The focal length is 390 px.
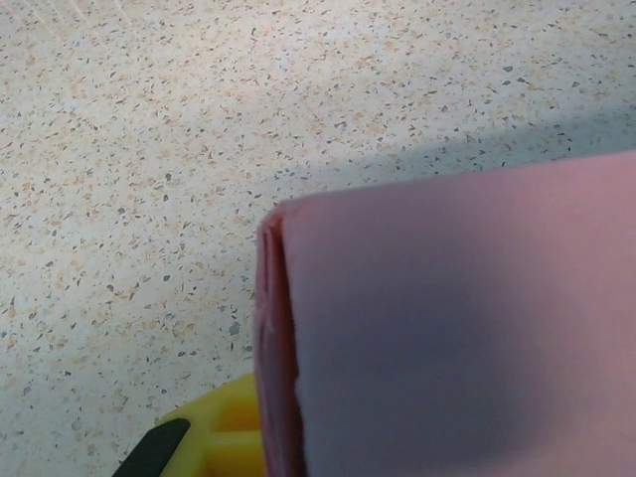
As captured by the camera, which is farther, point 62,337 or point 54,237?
point 54,237

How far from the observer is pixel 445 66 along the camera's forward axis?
0.188 metres

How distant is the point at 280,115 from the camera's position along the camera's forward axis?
191 mm

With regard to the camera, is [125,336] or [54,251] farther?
[54,251]

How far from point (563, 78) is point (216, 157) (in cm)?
16.5

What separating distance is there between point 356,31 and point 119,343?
0.192 metres

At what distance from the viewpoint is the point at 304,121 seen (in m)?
0.187

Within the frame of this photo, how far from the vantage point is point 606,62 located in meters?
0.175

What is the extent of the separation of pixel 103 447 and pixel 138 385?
0.023 meters

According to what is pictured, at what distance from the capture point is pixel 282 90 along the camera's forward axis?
19.8 centimetres

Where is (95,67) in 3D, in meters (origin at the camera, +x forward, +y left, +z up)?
(0.230, 0.134, 0.103)

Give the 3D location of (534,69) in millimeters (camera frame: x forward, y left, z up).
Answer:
(180, -101, 79)

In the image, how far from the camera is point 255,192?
6.84 inches

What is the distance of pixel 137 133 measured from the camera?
0.201 meters

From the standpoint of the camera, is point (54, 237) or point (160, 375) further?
point (54, 237)

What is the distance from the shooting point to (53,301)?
0.166m

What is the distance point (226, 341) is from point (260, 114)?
11.1cm
